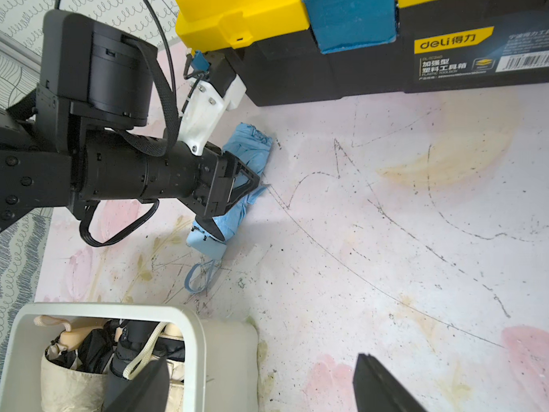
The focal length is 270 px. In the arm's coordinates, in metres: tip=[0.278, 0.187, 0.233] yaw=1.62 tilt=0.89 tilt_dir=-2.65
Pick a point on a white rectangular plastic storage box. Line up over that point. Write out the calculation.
White rectangular plastic storage box: pixel (220, 343)
Going straight down, the gripper lands at: (357, 335)
Error right in the image ≈ -0.101 m
Error up in the image ≈ -0.005 m
Image right, in the arm's axes = (cos(yaw), sin(yaw)) = (cos(1.62), sin(1.62)) = (-0.049, 0.999)
Image up, in the arm's axes = (-sin(yaw), cos(yaw)) = (-0.999, -0.049)
Move = error right × image right + error up × image up = -0.101 × (-0.049, 0.999) + (-0.005) × (-0.999, -0.049) = (0.010, -0.101) m
Goal = tip + move = (0.278, 0.187) + (0.010, -0.101) = (0.288, 0.086) m
Distance to move = √(0.010² + (-0.101)²) = 0.101 m
Lined up before moving (within 0.02 m)? 0.101 ≥ 0.02, so no
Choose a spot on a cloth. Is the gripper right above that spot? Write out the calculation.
Cloth: pixel (250, 145)
Going straight down, the gripper lands at: (357, 335)
Error right in the image ≈ -0.097 m
Error up in the image ≈ 0.204 m
Image right, in the arm's axes = (cos(yaw), sin(yaw)) = (cos(1.62), sin(1.62)) = (-0.049, 0.999)
Image up, in the arm's axes = (-sin(yaw), cos(yaw)) = (-0.999, -0.049)
Move = error right × image right + error up × image up = -0.097 × (-0.049, 0.999) + 0.204 × (-0.999, -0.049) = (-0.199, -0.107) m
Goal = tip + move = (0.278, 0.187) + (-0.199, -0.107) = (0.079, 0.080) m
Distance to move = √((-0.199)² + (-0.107)²) = 0.226 m
Lined up (within 0.02 m)? 0.226 ≥ 0.02, so no
